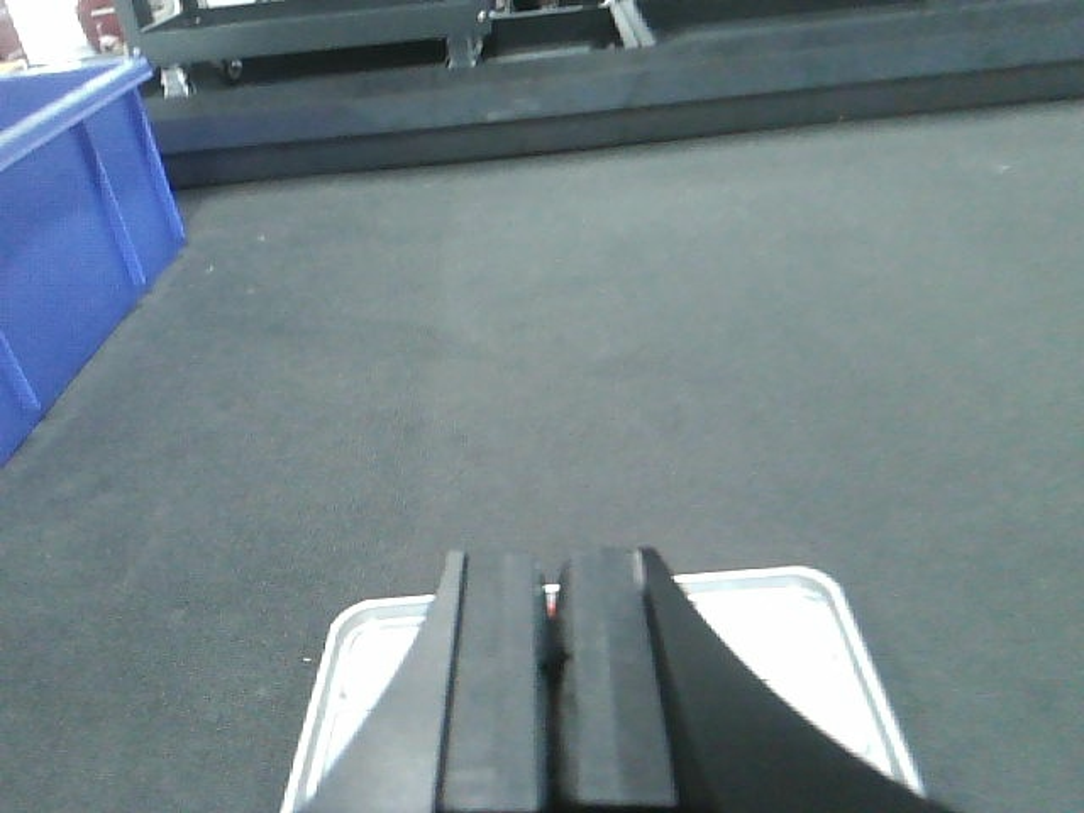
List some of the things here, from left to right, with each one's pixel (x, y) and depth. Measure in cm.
- blue plastic bin: [90, 219], 64.8 cm
- white tray: [793, 627], 37.0 cm

